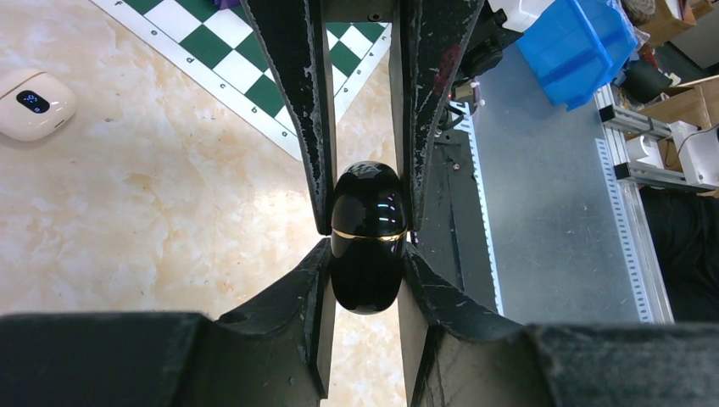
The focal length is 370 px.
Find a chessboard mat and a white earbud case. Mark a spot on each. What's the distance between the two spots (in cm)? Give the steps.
Chessboard mat: at (222, 64), depth ≈ 36.8 cm
White earbud case: at (32, 103), depth ≈ 26.2 cm
Offset in the image plane ≈ 11.8 cm
Depth offset = 36.8 − 26.2 = 10.6 cm
Total distance = √(offset in the image plane² + depth offset²) = √(11.8² + 10.6²) = 15.9 cm
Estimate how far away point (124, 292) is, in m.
0.280
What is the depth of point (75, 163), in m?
0.285
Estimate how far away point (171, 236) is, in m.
0.307
